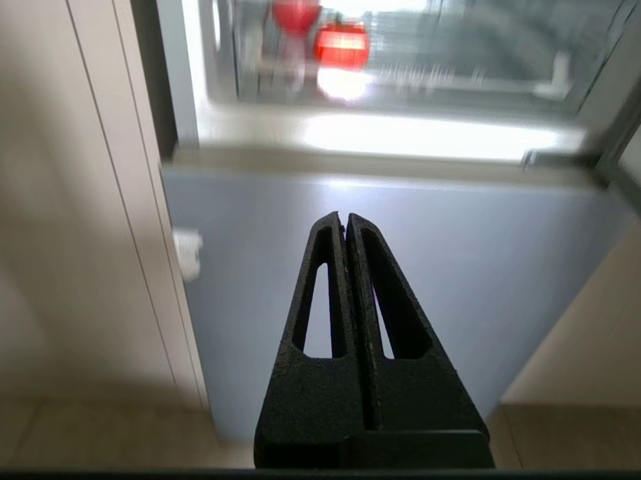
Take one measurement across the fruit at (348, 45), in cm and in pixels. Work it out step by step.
True size ≈ 7.3 cm
Edge pixels: (314, 44), (369, 46)
Size in the image = √((369 − 314)² + (46 − 44)²) = 55 px
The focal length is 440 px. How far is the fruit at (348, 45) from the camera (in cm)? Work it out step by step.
Depth = focal length × true size ÷ size in the image = 440 × 7.3 ÷ 55 = 58.4 cm
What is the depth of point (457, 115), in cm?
55.4
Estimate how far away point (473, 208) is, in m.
0.554
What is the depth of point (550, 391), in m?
1.035
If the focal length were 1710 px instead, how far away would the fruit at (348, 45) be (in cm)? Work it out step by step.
Depth = focal length × true size ÷ size in the image = 1710 × 7.3 ÷ 55 = 227.0 cm
